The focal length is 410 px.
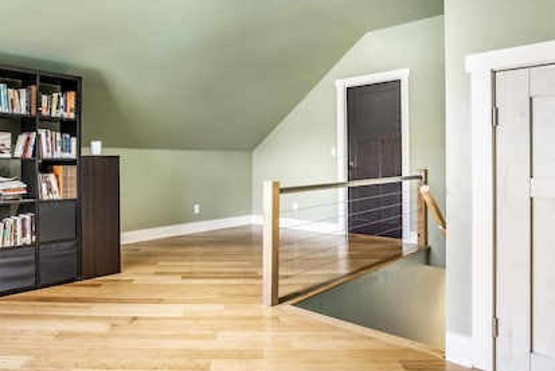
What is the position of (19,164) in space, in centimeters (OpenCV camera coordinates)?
(-240, -19, 359)

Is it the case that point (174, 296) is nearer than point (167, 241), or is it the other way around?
point (174, 296)

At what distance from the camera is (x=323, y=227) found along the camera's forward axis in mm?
5884

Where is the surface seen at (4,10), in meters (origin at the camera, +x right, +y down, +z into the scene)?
(-2.03, -1.30, 2.80)

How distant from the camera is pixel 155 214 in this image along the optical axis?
210 inches

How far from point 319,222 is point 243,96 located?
207 centimetres

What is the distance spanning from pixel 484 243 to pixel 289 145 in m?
4.13

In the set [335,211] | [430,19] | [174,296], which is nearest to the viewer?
[174,296]

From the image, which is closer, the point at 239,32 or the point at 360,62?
the point at 239,32

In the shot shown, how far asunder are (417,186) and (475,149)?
2959mm

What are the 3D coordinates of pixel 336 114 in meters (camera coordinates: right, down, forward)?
(0.79, -0.98, 5.73)

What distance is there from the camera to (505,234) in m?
2.24

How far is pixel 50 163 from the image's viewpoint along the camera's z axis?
3601 mm

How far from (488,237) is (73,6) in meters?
3.28

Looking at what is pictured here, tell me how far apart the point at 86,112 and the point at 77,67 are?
59 centimetres

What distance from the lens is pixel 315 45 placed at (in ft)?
16.5

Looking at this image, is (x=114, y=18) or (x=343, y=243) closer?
(x=114, y=18)

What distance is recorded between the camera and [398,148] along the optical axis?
5288mm

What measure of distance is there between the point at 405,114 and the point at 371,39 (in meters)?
1.09

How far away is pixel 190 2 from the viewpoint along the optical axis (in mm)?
3540

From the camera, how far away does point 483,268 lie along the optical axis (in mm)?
2298

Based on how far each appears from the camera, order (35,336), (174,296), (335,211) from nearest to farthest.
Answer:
(35,336) < (174,296) < (335,211)

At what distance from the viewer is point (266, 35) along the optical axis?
14.6 ft
